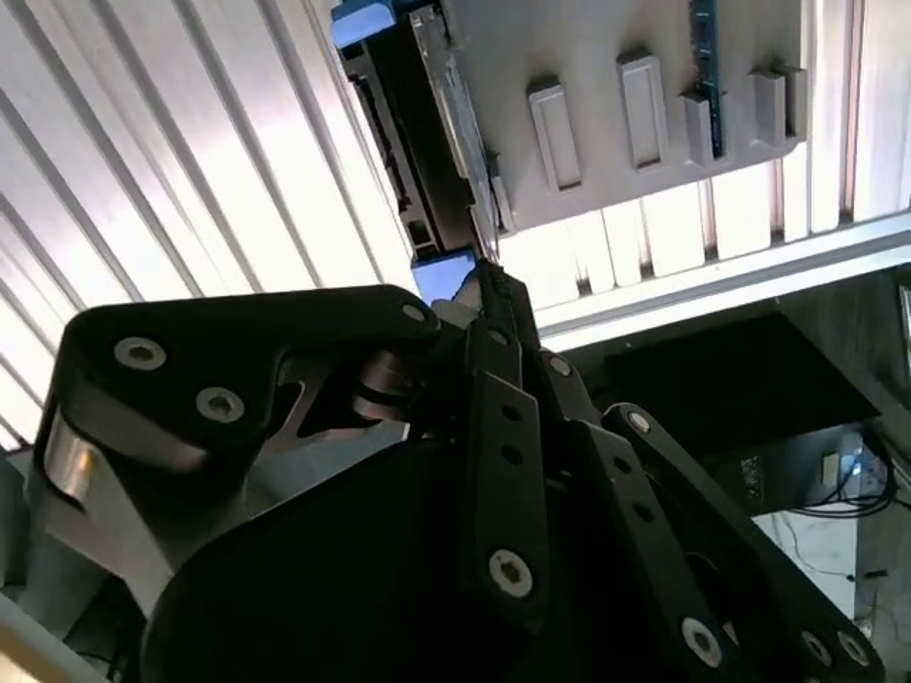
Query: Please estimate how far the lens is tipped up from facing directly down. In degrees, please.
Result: 32
